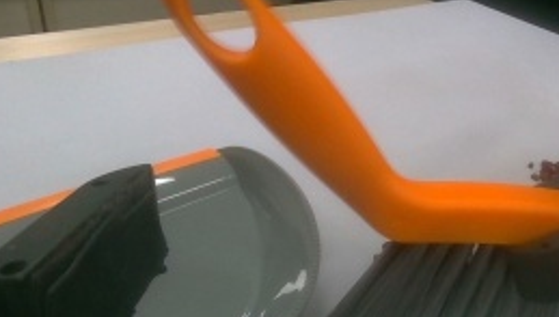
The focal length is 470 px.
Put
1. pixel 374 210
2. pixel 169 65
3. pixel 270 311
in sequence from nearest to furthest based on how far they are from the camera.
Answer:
pixel 374 210
pixel 270 311
pixel 169 65

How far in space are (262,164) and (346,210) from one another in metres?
0.054

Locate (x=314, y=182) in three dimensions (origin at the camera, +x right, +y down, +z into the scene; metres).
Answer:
(0.021, 0.014, 0.281)

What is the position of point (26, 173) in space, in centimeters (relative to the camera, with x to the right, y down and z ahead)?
(-13.5, 0.8, 26.7)

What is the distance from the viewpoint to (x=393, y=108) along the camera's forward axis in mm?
369

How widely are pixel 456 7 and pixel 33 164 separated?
57.0 cm

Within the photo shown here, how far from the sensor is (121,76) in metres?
0.368

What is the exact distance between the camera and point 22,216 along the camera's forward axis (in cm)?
23.2

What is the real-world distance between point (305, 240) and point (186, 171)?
7.8 cm

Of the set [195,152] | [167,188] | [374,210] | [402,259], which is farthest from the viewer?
[195,152]

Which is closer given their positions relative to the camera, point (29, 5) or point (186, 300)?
point (186, 300)

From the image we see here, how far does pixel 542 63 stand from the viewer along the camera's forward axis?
1.624ft

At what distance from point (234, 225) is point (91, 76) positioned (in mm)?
192

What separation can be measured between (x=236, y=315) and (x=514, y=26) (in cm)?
56.8

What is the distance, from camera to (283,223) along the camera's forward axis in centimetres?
24.8

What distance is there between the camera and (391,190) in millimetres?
145

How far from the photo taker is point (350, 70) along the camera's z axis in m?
0.421

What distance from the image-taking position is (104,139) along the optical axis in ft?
0.980

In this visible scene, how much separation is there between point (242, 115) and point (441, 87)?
0.191 m

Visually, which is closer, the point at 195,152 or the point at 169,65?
the point at 195,152

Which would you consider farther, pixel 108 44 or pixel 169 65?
pixel 108 44

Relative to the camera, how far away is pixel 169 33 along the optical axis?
0.495m

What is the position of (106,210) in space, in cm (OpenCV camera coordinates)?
(-2.5, 0.8, 7.2)
